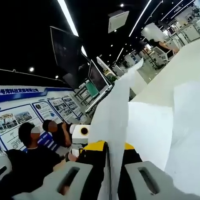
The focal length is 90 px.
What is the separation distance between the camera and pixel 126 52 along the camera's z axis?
4.535m

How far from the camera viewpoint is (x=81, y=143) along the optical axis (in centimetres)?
24.3

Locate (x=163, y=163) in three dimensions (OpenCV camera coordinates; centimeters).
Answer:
(10.6, 11.1, 8.9)

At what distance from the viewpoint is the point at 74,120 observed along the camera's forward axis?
9.876ft

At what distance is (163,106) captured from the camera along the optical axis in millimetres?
219

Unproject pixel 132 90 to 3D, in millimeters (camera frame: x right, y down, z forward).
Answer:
(727, -215, 1886)

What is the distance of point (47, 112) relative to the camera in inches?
82.04

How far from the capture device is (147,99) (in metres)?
0.359

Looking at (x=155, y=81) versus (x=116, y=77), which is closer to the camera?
(x=155, y=81)

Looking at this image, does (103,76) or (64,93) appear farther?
(64,93)

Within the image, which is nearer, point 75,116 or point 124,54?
point 75,116

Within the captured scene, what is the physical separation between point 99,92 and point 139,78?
1300 millimetres

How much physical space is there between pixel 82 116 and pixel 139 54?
4.435m

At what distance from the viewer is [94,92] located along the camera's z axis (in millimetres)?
1504

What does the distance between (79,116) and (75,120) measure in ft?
1.886

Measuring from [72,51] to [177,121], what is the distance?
2.537ft

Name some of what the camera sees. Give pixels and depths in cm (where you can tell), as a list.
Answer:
- blue-headed wall poster [14,106]
- white worktop [191,62]
- dark monitor [63,50]: 65.3 cm

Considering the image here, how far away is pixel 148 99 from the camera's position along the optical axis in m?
0.339
